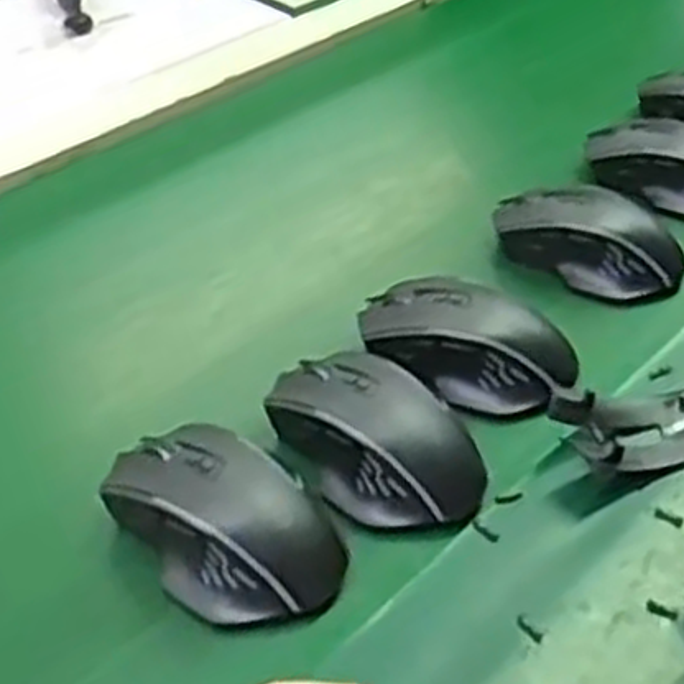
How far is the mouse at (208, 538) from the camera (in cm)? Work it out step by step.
Edge pixels: (164, 433), (298, 620)
Physical size ≈ 10.1 cm
Size in pixels = √((298 − 164)² + (620 − 433)²) = 230 px
Focal length ≈ 1180 px
Distance = focal length × physical size ÷ size in pixels = 1180 × 10.1 ÷ 230 = 51.8 cm
